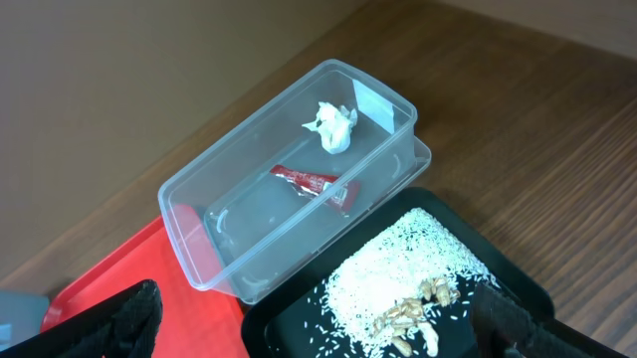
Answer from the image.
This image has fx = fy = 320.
Which one is closer up, pixel (x=219, y=90) or pixel (x=215, y=299)?
=> pixel (x=215, y=299)
Which one is closer up, pixel (x=401, y=23) or pixel (x=399, y=155)?
=> pixel (x=399, y=155)
Which one is closer up, pixel (x=452, y=278) or pixel (x=499, y=115)?
=> pixel (x=452, y=278)
Depth reading at pixel (x=382, y=221) (centimetres)? Number only.
=> 40
how far between pixel (x=215, y=299) and pixel (x=499, y=115)
Answer in centimetres. Number only.
=> 46
